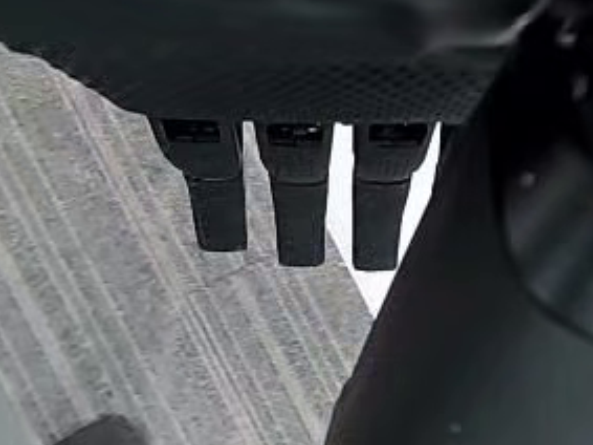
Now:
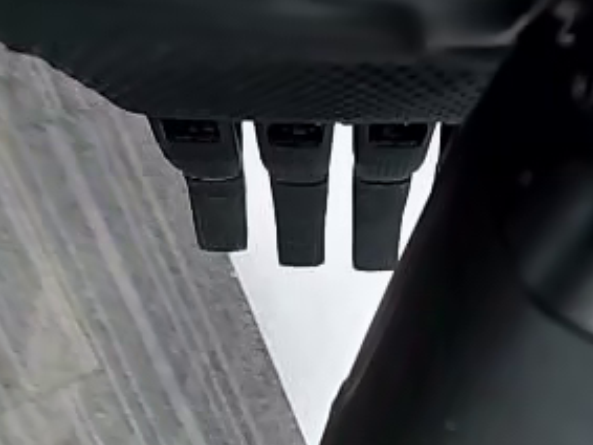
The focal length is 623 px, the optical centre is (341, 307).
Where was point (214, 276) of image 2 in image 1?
hidden
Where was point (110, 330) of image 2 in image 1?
out of view
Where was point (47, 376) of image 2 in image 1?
out of view
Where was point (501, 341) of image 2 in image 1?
on the gripper
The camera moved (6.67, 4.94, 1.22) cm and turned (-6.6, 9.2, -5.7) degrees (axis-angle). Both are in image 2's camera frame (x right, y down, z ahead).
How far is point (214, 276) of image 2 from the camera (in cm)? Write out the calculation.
Same point in image 1: hidden, so can't triangulate
Depth by eye ≈ 61.5 cm
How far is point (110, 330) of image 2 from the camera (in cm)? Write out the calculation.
Same point in image 1: out of view, so can't triangulate
Depth by eye ≈ 57.3 cm
